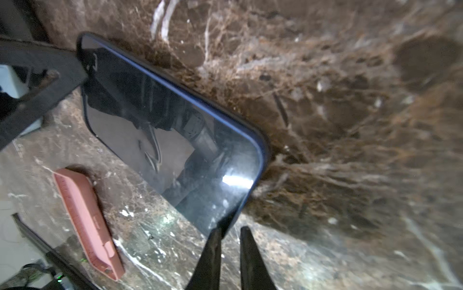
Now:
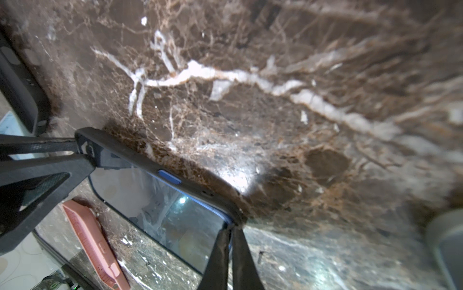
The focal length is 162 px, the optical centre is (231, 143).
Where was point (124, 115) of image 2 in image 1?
[143, 42]
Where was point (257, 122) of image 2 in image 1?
[331, 14]
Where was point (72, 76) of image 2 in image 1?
[82, 1]
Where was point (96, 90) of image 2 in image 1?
[111, 13]
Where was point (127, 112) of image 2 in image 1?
[149, 36]
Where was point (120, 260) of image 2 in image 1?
[116, 239]
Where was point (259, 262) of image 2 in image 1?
[300, 216]
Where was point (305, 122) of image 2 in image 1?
[403, 1]
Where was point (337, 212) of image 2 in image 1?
[428, 129]
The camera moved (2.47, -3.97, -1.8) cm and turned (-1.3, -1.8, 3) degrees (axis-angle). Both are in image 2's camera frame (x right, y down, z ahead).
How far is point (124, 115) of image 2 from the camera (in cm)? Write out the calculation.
Same point in image 1: (143, 42)
Lens distortion: small, but non-square pixels can throw off triangulation
Depth by eye ≈ 12.0 cm
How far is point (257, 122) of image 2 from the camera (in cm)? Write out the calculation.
Same point in image 1: (331, 14)
Lens distortion: small, but non-square pixels can throw off triangulation
Depth by eye ≈ 7.7 cm
